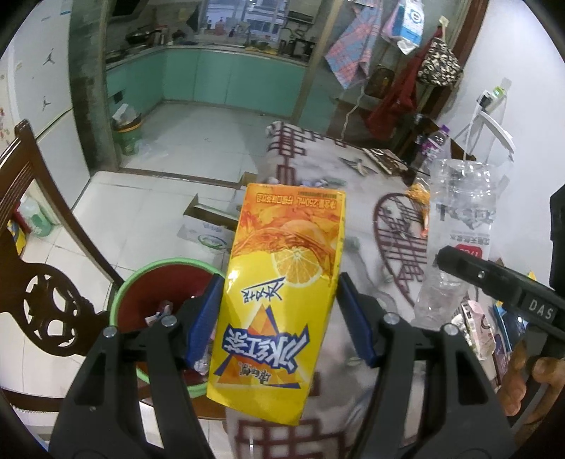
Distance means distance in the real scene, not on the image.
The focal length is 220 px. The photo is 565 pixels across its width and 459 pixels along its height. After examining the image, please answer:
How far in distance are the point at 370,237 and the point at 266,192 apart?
1.227 ft

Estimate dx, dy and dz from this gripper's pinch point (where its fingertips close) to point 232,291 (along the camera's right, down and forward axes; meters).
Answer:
(-0.025, 0.001, -0.027)

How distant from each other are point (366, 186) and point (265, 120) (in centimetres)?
209.4

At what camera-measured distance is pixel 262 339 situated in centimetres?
9.2

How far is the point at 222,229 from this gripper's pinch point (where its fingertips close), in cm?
94.1

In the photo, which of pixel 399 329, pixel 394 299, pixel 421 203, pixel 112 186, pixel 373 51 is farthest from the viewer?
pixel 112 186

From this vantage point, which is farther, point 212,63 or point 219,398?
point 212,63

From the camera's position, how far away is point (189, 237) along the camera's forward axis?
1112mm

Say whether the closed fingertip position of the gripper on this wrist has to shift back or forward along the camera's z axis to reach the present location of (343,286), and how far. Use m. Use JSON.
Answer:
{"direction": "back", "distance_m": 0.029}

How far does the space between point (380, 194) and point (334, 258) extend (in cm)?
52.7

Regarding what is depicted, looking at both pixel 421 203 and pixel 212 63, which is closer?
pixel 421 203

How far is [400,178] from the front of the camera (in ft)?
2.184

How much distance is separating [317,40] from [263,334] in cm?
114.5

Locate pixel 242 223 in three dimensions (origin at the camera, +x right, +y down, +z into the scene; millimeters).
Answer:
(-21, 1, 116)

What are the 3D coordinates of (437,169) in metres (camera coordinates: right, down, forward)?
(0.114, -0.038, 0.125)

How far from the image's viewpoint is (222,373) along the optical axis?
3.47 inches

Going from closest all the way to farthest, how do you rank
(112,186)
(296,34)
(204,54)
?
1. (112,186)
2. (204,54)
3. (296,34)

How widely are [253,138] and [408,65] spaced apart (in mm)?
1530

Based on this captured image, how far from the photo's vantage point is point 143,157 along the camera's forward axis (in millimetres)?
1449

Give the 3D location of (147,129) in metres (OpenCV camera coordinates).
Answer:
(-1.316, -0.904, 1.705)

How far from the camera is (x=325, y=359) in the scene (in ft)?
0.831

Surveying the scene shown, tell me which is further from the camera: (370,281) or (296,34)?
(296,34)

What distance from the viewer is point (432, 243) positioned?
0.136m

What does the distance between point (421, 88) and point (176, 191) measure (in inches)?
65.95

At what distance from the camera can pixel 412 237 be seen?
478 mm

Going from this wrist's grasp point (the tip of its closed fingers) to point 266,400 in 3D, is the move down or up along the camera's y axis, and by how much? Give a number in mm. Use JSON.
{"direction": "down", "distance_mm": 53}

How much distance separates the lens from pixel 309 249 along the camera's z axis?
0.337 ft
